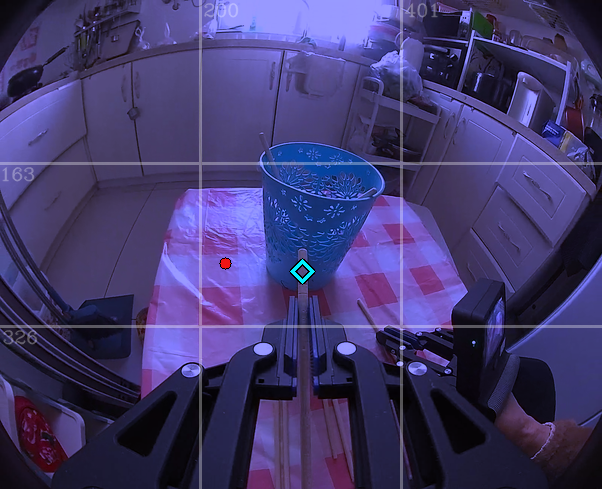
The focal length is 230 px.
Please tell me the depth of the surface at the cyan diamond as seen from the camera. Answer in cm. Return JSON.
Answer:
{"estimate_cm": 13.6}
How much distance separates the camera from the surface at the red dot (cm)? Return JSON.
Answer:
{"estimate_cm": 31.8}
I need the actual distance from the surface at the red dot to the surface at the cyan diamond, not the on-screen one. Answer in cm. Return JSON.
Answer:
{"estimate_cm": 21.1}
